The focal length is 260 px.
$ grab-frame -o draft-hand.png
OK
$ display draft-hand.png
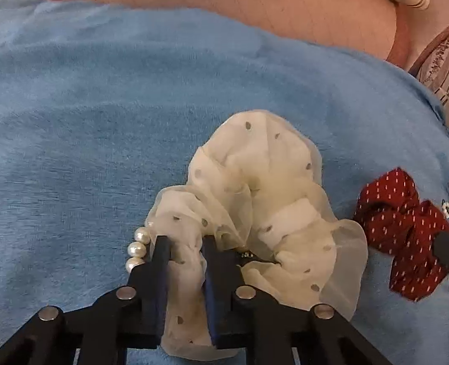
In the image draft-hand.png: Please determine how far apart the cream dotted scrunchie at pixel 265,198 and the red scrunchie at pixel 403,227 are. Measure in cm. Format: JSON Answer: {"result_cm": 9.3}
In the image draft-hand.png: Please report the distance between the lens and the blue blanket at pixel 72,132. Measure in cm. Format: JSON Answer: {"result_cm": 14.1}
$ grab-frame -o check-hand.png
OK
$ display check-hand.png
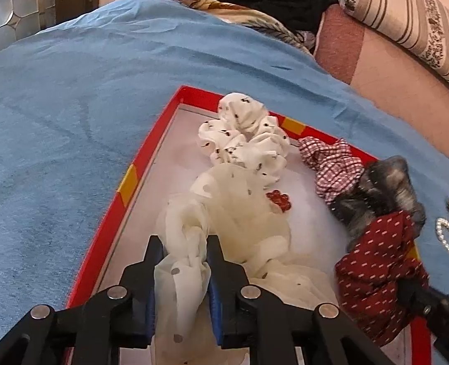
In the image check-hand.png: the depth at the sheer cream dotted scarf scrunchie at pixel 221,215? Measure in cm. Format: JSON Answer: {"result_cm": 13.1}
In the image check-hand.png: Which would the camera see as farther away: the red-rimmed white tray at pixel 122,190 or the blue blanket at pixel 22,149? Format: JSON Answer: {"result": "blue blanket"}
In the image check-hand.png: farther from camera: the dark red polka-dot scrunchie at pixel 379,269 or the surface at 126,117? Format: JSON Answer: {"result": "surface at 126,117"}
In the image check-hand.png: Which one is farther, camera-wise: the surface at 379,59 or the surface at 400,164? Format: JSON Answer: {"result": "surface at 379,59"}
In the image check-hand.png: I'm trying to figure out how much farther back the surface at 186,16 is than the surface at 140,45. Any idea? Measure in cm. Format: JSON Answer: {"result_cm": 11.7}
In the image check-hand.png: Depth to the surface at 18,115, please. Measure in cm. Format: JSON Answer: {"result_cm": 19.4}
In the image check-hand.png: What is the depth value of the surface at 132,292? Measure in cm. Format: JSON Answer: {"result_cm": 7.5}
